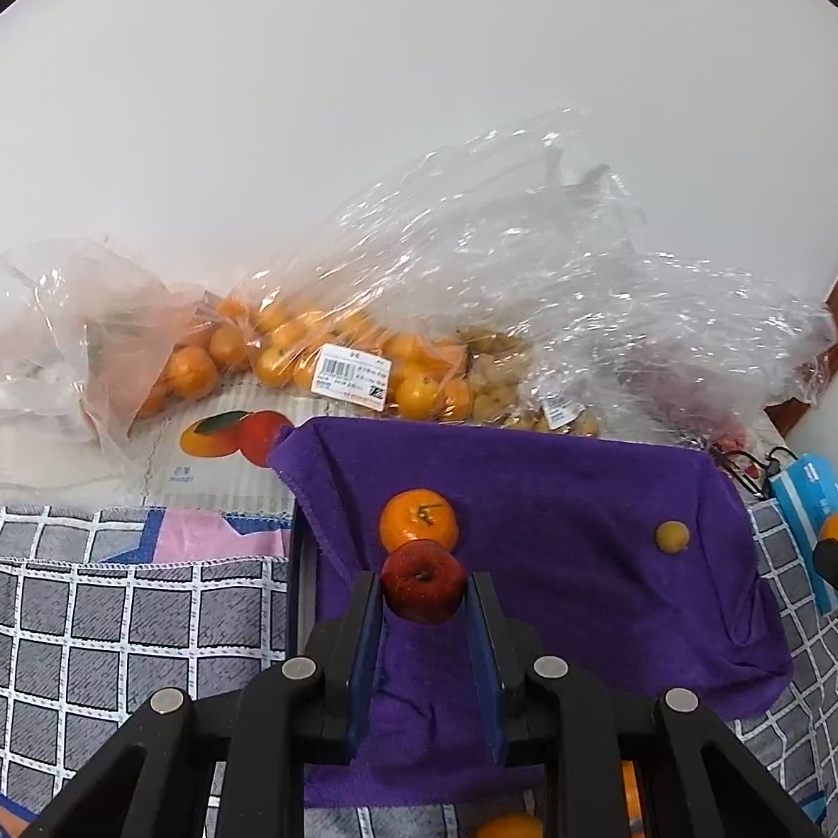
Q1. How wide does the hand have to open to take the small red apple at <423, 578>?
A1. ~0.9 inches.

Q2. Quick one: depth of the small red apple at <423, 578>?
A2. ~4.5 inches.

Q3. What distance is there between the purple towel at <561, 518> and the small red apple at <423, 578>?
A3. ~7.8 inches.

